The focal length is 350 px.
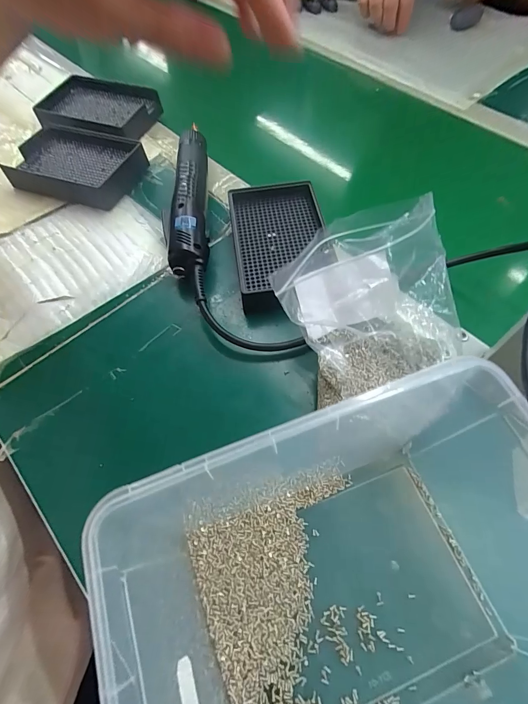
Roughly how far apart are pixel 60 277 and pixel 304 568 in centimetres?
33.2

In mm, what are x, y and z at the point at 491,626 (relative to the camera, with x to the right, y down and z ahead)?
(134, 160, 207)

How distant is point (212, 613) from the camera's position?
0.687 ft

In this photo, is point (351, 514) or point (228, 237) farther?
point (228, 237)

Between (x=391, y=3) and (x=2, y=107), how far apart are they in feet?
2.002

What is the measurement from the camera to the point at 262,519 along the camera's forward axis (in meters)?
0.233

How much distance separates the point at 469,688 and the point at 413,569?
0.199 feet

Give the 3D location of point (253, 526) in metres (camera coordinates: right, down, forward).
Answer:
(-0.006, 0.112, 0.230)

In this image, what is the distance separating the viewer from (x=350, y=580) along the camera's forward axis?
223 millimetres

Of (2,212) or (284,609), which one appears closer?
(284,609)

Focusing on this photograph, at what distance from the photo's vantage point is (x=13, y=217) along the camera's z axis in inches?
15.92

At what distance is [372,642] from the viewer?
0.681ft

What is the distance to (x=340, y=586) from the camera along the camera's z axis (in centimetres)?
22.2

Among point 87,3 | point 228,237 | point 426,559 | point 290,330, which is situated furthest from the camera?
point 228,237

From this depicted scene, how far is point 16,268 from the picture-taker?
13.92 inches

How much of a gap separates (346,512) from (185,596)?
112 mm

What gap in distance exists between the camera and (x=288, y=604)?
0.217 metres

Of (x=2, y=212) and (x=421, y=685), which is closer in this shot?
(x=421, y=685)

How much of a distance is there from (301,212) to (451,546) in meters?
0.311

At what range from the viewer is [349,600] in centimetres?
21.8

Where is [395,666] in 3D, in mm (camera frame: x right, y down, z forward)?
(75, 178, 202)

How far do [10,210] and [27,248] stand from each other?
88 millimetres

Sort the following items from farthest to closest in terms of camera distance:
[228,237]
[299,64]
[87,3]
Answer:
[299,64] > [228,237] > [87,3]
